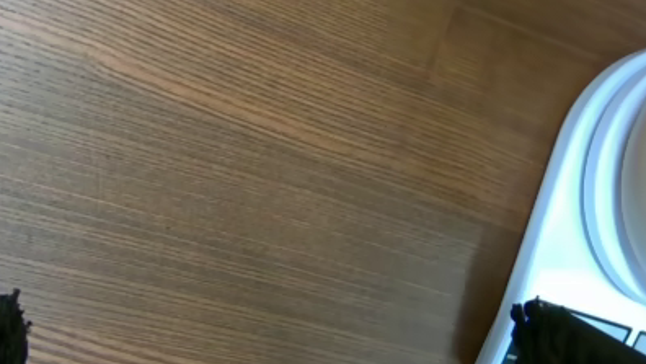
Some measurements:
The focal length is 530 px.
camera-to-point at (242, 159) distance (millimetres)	261
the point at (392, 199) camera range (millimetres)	285
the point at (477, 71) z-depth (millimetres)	289
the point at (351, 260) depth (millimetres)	283
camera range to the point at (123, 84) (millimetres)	242
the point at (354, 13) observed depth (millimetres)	267
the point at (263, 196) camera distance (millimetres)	266
